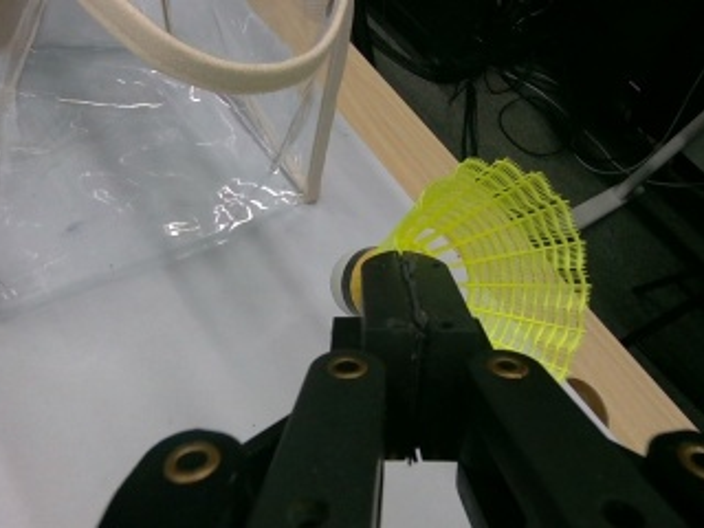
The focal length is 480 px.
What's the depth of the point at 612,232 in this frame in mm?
~1455 millimeters.
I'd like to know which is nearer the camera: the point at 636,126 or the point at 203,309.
The point at 203,309.
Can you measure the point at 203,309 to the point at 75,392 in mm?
~80 millimeters.
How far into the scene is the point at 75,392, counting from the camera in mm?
~252 millimeters.
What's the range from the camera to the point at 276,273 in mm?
~322 millimeters.
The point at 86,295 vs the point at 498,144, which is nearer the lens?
The point at 86,295.
